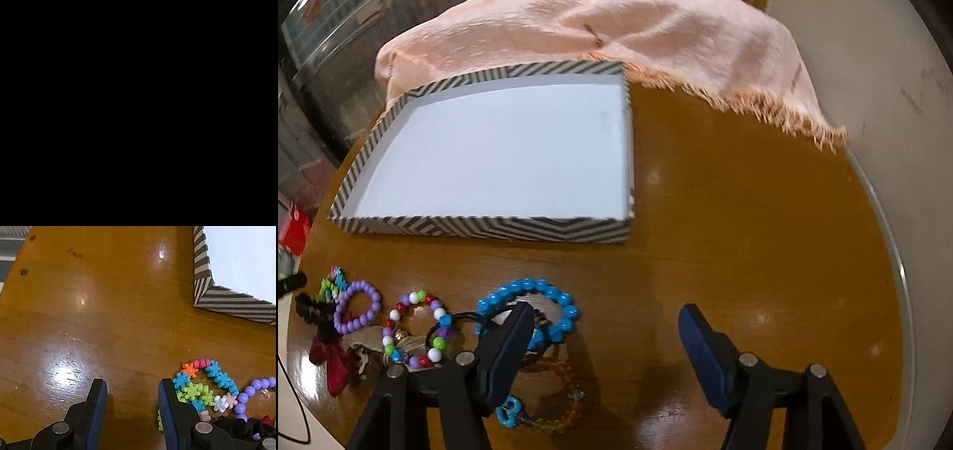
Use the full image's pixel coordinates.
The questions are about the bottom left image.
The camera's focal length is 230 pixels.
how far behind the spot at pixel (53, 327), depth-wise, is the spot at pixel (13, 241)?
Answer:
Around 30.6 inches.
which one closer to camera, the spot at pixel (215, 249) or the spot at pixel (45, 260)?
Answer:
The spot at pixel (45, 260).
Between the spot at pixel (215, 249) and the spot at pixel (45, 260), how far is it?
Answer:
Around 6.5 inches.
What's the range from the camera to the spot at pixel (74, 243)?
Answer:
Around 7.4 inches.
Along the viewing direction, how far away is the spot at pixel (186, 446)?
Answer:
Around 2.9 inches.
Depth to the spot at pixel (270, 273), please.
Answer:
Around 8.4 inches.
